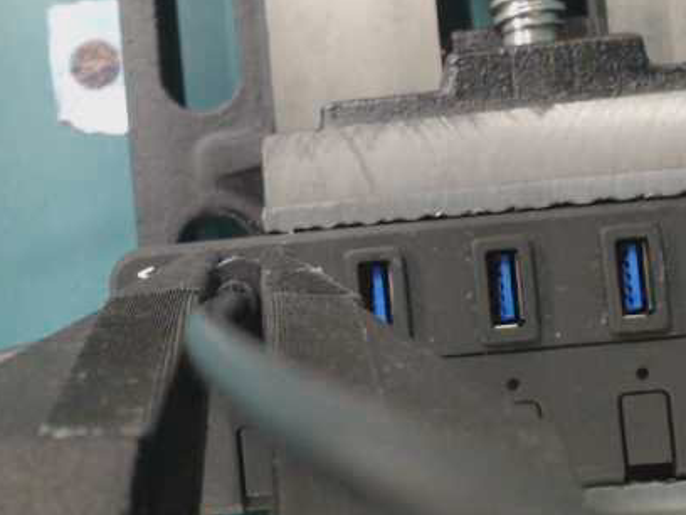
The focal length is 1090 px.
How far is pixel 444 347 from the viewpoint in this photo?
0.589 feet

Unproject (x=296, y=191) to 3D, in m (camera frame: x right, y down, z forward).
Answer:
(-0.008, -0.011, 0.182)

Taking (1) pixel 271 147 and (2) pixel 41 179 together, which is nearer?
(1) pixel 271 147

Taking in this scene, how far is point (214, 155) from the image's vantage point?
22.3 centimetres

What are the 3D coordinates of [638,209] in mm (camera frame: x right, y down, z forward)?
(48, -8, 181)

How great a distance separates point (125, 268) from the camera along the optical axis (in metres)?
0.19

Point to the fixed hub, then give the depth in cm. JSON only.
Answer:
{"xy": [589, 344], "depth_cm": 18.0}

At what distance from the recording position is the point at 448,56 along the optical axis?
0.629ft

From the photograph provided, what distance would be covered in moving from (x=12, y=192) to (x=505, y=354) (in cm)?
11.8

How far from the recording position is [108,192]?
0.24 metres

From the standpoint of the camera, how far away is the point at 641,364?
0.589 feet

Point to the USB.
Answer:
(234, 300)

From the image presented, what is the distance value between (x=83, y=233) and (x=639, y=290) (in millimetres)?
120

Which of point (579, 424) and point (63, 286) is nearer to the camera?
point (579, 424)

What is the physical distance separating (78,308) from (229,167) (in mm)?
48

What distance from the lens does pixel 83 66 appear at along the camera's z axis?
0.777ft

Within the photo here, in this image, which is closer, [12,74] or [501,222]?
[501,222]

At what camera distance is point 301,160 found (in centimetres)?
18.3

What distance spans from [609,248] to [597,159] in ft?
0.05
